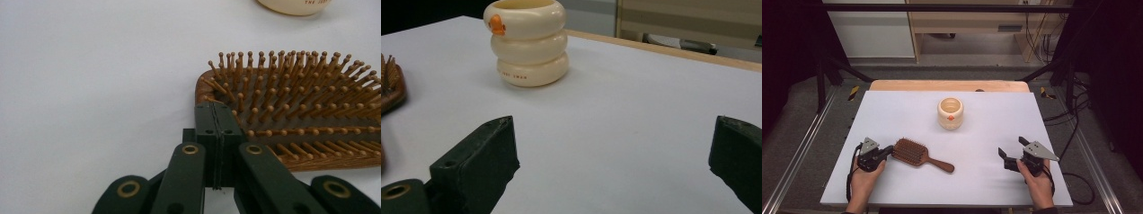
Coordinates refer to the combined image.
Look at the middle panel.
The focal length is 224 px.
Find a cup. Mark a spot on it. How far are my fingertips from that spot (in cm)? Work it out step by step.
Where the fingertips would meet: pixel (610, 124), depth ≈ 11.2 cm
Cup: pixel (527, 41), depth ≈ 26.7 cm
Forward = object depth - fingertip depth = 26.7 - 11.2 = 15.5 cm
Right of the fingertips ≈ -8.8 cm
Down from the fingertips ≈ -9.1 cm
Total distance = √(forward² + right² + down²) = √(15.5² + (-8.8)² + (-9.1)²) = 20.0 cm
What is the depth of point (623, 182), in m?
0.182
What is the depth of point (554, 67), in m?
0.300
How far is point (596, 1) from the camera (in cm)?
145.6
